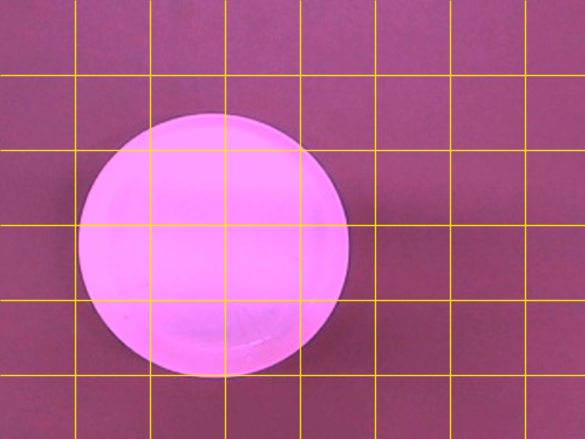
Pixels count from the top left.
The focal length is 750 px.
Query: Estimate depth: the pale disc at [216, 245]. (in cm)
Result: 52.5
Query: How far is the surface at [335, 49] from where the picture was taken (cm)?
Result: 50.6
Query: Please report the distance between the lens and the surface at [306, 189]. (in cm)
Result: 51.8
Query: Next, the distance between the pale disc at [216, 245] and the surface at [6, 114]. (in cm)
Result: 17.0
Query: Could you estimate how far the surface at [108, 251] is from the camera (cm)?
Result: 51.9
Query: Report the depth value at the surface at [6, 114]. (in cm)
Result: 50.8
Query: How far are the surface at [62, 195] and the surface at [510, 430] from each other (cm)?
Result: 37.0
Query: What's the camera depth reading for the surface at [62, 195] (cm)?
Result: 51.8
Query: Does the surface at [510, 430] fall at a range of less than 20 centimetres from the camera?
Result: No
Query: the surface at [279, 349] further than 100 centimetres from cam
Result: No
